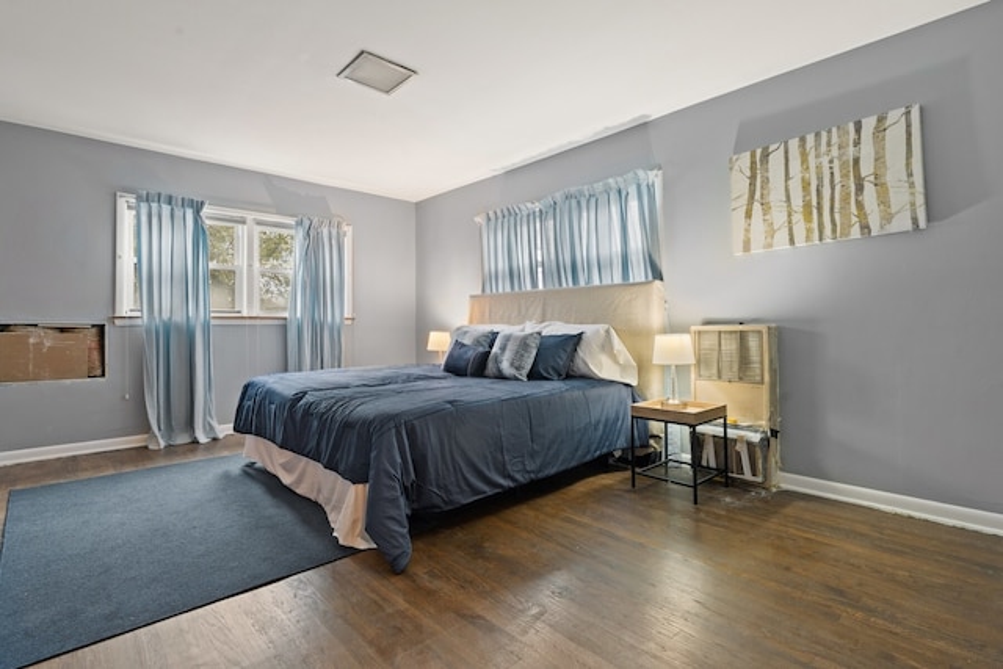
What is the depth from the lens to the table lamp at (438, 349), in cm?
526.2
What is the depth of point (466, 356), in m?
3.830
